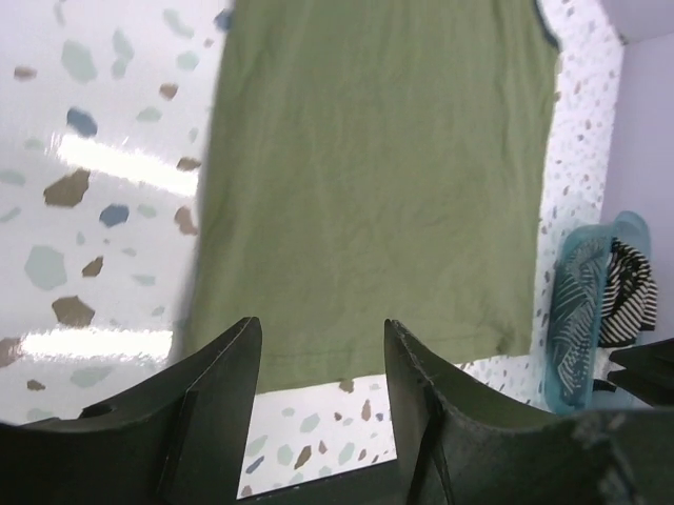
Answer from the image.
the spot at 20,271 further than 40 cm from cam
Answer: No.
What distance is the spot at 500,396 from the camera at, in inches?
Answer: The camera is 3.1 in from the spot at 500,396.
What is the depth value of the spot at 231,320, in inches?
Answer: It's roughly 11.2 in from the lens.
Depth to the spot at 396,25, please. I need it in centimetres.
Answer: I'd say 36.8 cm.
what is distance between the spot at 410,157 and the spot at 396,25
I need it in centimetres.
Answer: Estimated: 11.7 cm.
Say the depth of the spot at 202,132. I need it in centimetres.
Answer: It's 26.1 cm away.
